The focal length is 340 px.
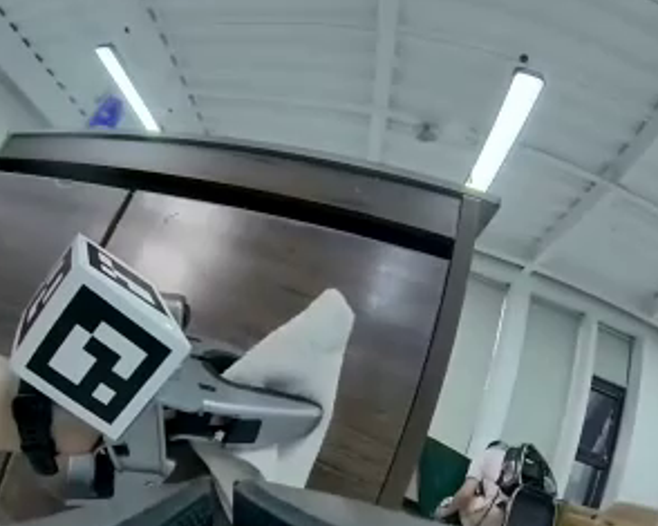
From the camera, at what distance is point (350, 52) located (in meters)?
2.484

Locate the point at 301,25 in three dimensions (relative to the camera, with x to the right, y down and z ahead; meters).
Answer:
(-0.108, -1.769, 2.345)

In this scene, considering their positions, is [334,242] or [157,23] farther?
[157,23]

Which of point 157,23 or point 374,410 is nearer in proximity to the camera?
point 374,410

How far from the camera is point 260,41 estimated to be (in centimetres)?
251.1

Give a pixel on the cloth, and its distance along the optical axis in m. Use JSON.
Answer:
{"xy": [303, 350], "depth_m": 0.227}

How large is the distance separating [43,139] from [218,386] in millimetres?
561

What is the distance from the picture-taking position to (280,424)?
198mm

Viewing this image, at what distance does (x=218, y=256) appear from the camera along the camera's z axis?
339mm

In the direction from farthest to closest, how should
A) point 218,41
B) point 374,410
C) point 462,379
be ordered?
point 462,379, point 218,41, point 374,410

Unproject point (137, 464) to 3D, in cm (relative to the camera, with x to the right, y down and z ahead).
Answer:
(-9.4, 10.5, 13.6)

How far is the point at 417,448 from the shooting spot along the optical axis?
26.2 centimetres

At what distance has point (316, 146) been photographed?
139.95 inches

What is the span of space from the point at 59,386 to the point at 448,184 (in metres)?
0.382

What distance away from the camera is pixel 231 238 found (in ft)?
1.141

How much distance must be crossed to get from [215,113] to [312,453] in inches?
147.81

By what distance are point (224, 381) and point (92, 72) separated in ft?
14.309

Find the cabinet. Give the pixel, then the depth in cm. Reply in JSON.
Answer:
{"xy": [258, 238], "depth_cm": 34.7}

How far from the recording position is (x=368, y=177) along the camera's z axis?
374 mm
